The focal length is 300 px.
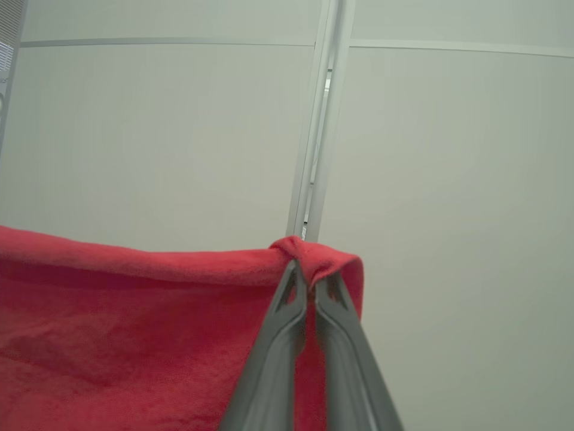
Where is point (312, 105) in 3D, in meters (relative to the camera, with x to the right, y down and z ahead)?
(0.061, -0.260, 0.720)

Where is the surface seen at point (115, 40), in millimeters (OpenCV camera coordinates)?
(-495, -506, 915)

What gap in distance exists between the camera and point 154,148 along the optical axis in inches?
32.76

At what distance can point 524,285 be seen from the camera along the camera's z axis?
52.7 centimetres

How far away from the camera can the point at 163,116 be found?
2.742 ft

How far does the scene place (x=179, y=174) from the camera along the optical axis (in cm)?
80.1

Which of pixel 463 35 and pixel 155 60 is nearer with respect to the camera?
pixel 463 35

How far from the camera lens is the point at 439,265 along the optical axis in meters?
0.584

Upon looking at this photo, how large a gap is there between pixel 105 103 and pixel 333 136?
0.673 meters

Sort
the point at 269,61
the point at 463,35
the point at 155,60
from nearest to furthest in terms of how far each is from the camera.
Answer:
1. the point at 463,35
2. the point at 269,61
3. the point at 155,60

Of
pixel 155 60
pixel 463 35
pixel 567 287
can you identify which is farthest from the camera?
pixel 155 60

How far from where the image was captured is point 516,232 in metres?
0.548

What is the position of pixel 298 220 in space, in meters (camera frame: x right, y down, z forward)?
(0.026, 0.012, 0.696)

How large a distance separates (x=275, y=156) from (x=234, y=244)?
23.6cm

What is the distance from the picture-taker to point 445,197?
0.603 meters

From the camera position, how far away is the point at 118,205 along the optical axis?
2.768ft

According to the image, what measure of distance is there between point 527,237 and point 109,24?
1223mm

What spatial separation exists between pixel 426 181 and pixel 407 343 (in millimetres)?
346

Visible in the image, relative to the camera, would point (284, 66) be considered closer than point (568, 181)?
No

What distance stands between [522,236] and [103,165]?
1.047 m

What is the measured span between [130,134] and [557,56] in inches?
40.51

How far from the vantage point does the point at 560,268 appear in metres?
0.512

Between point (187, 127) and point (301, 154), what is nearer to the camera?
point (301, 154)
